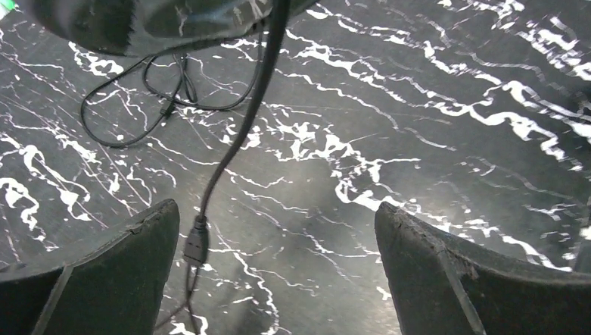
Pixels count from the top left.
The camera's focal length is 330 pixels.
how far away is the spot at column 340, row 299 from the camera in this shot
It's about 29.2 centimeters away.
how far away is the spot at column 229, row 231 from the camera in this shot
It's about 31.4 centimeters away.
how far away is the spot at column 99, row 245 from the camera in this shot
It's about 8.8 centimeters away.
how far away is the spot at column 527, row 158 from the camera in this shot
It's about 33.6 centimeters away.
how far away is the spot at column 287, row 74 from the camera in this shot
It's about 37.4 centimeters away.
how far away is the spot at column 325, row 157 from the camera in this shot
It's about 33.9 centimeters away.
